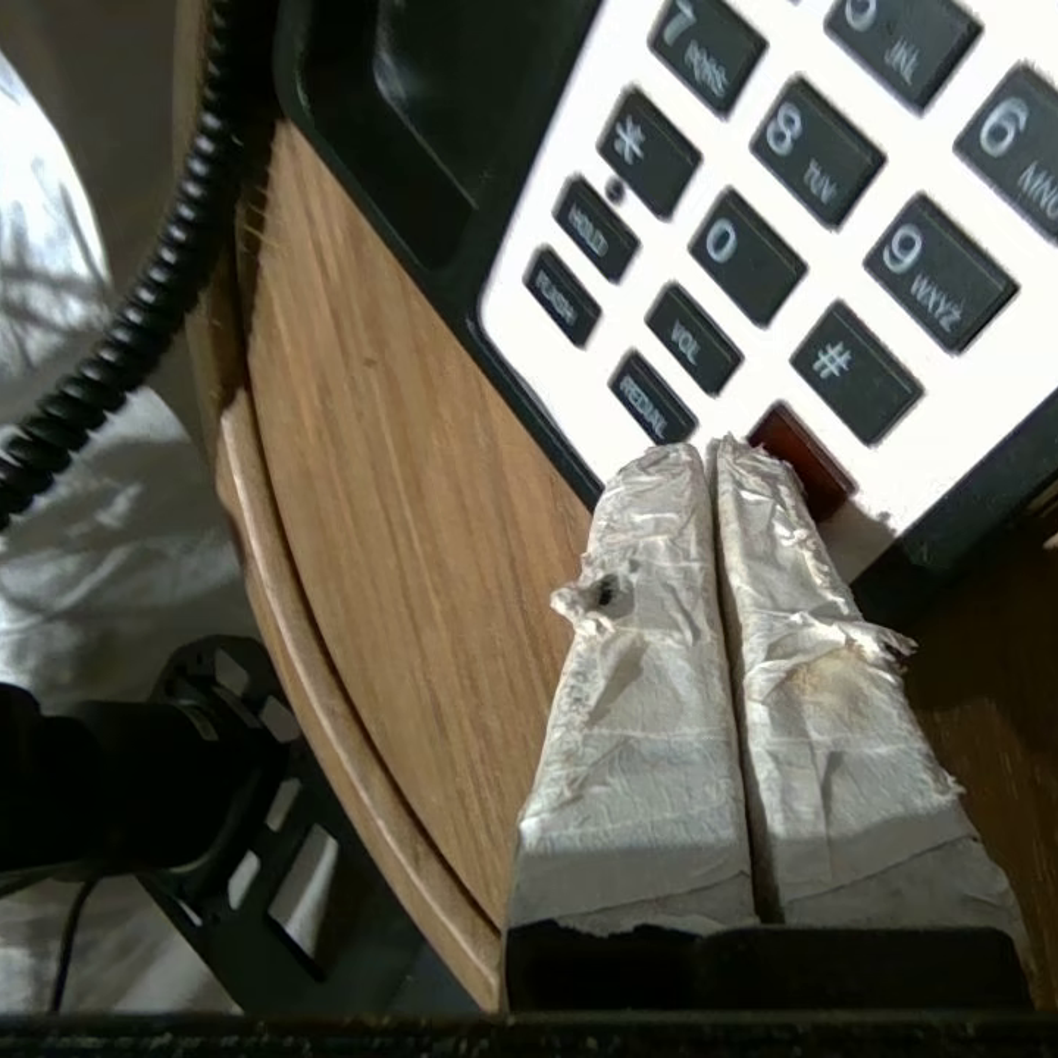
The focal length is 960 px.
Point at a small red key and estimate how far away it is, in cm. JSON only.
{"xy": [805, 457], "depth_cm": 11.9}
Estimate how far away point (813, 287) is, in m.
0.111
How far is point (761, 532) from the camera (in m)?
0.103
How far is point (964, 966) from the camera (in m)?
0.064
